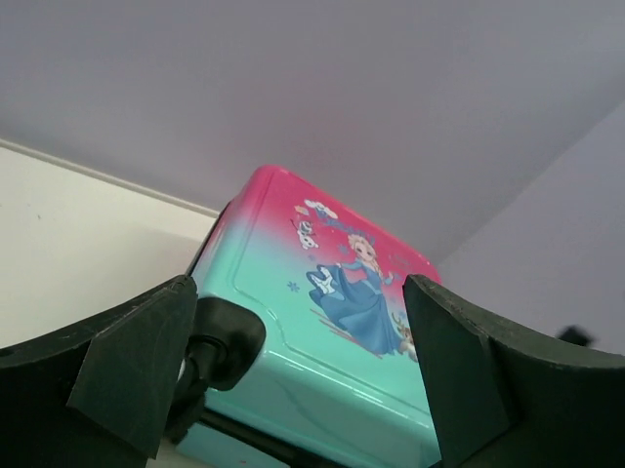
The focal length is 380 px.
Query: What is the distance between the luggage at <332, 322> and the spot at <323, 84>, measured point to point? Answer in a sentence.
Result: I get 46.9 cm.
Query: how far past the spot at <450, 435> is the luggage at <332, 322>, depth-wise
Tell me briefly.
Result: Roughly 31.9 cm farther from the camera.
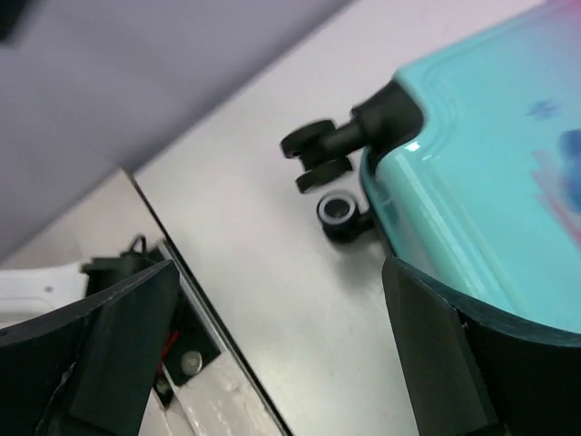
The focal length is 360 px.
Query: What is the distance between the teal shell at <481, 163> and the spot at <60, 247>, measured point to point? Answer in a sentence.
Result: I get 64.8 cm.
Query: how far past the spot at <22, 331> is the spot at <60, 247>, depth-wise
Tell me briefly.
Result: Roughly 52.9 cm farther from the camera.
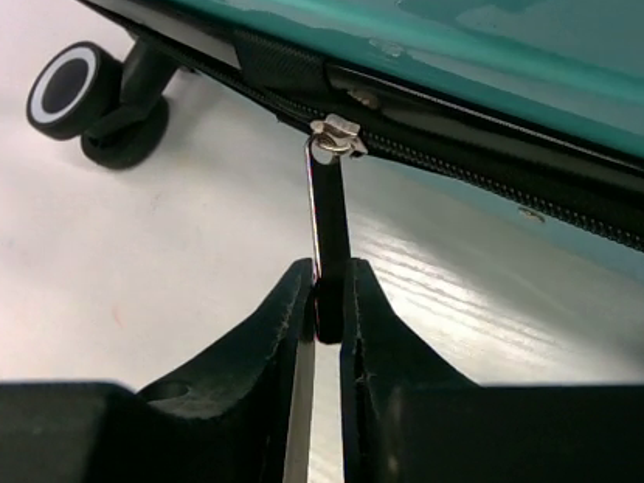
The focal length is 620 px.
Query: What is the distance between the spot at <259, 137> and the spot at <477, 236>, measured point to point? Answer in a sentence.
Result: I get 12.7 cm.
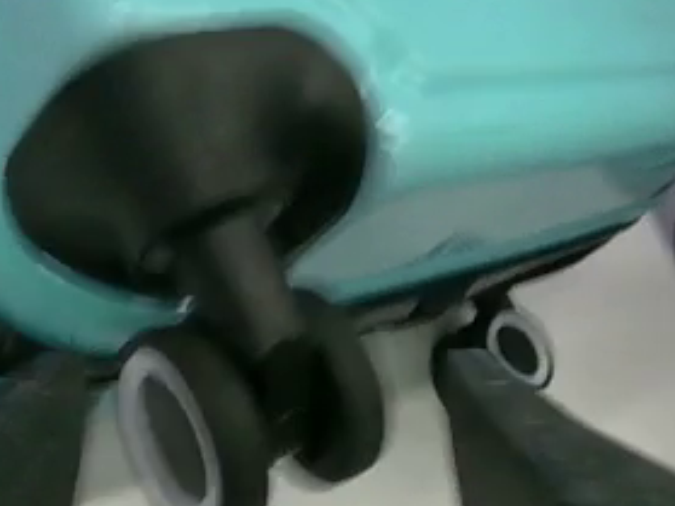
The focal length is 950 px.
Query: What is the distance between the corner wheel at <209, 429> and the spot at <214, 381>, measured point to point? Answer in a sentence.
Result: I get 1.1 cm.
